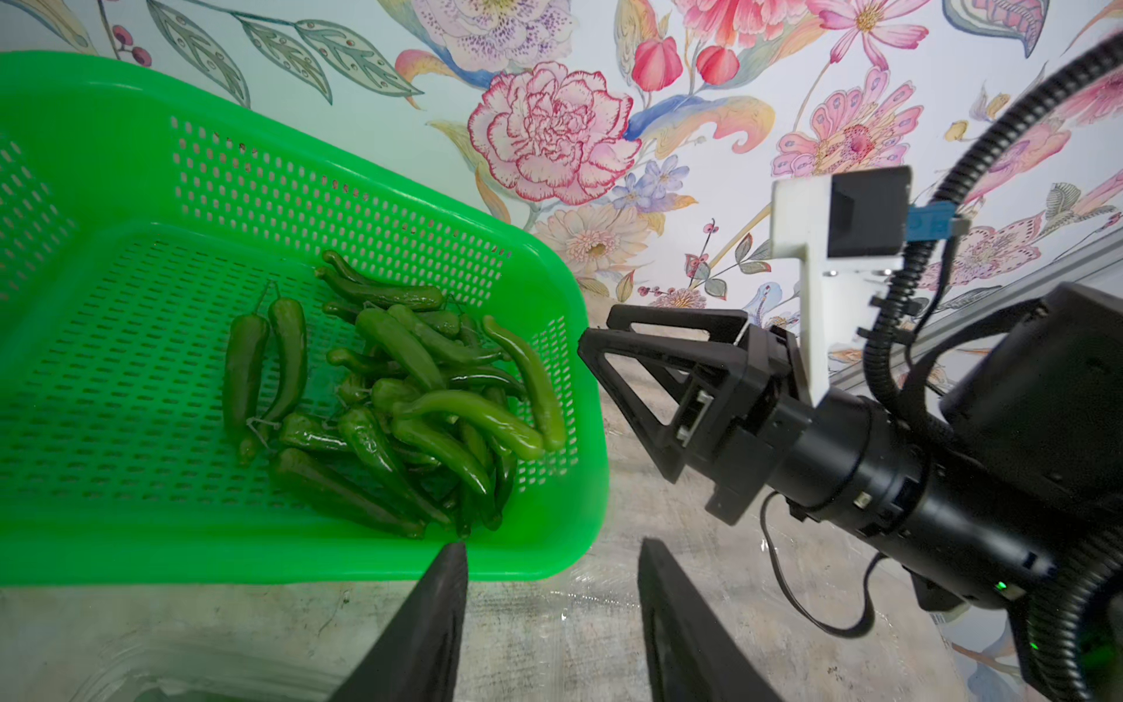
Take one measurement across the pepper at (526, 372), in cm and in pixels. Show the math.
Physical size ≈ 9.3 cm
Edges: (503, 328), (565, 445)
Size in the image = √((565 - 503)² + (445 - 328)²) = 132 px
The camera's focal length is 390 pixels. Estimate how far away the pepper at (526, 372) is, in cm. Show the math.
Distance from the camera = focal length × physical size / size in the image = 390 × 9.3 / 132 = 27.5 cm
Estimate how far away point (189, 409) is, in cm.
24.3
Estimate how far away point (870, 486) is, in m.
0.160
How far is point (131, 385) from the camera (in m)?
0.235
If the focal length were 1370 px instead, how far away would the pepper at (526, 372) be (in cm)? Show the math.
Distance from the camera = focal length × physical size / size in the image = 1370 × 9.3 / 132 = 96.5 cm
